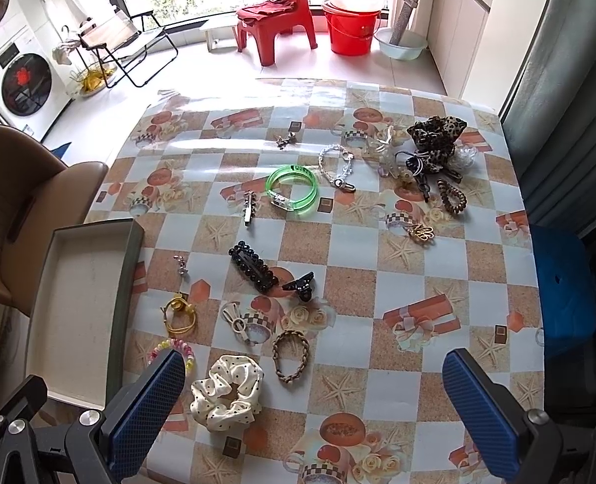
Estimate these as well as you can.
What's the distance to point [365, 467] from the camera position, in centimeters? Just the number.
28
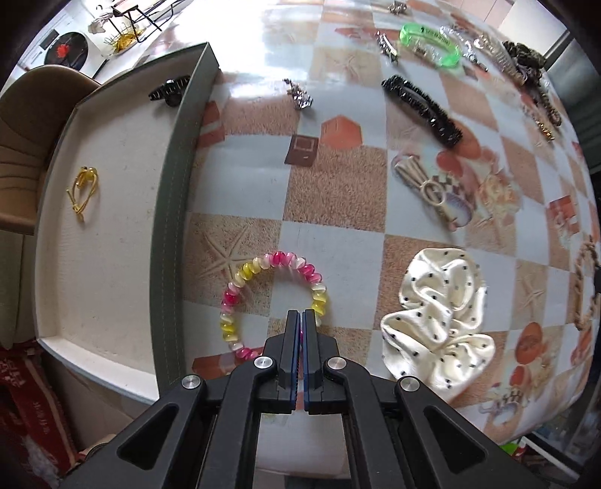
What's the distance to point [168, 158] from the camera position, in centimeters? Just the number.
12
